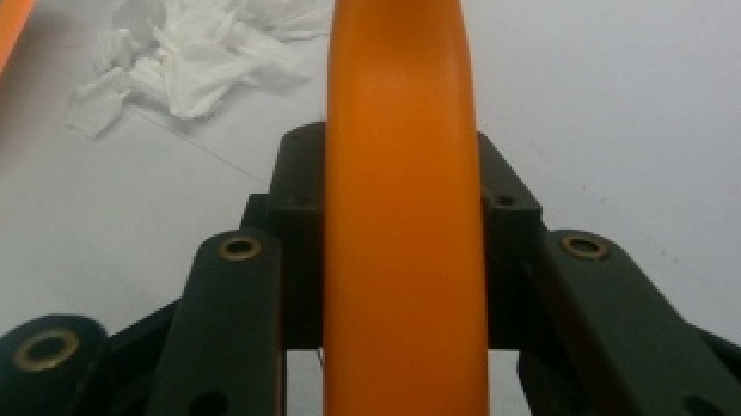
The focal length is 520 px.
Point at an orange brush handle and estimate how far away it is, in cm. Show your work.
Position in the image: (402, 225)
Edge pixels: (328, 136), (474, 136)
Size in pixels = 474 − 328 = 146 px
Physical size ≈ 2.2 cm
Distance = focal length × physical size / size in pixels = 520 × 2.2 / 146 = 7.8 cm
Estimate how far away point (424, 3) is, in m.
0.09
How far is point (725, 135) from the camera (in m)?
0.24
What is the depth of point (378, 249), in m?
0.07
